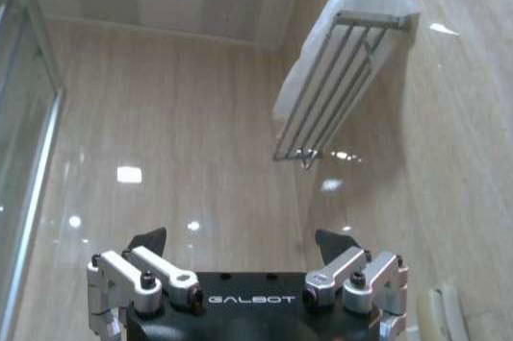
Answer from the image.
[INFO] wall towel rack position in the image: (338, 82)
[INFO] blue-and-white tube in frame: No.
